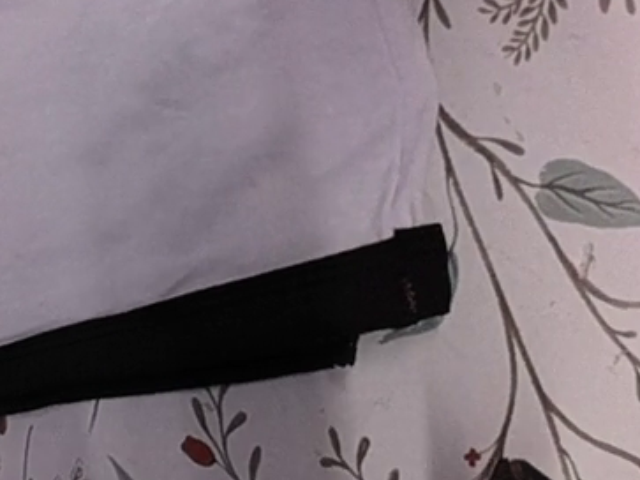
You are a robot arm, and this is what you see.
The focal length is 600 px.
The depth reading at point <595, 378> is 130 millimetres.
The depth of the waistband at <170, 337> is 151 millimetres.
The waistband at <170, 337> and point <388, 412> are 59 millimetres apart.
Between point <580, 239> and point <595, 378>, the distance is 33 millimetres.
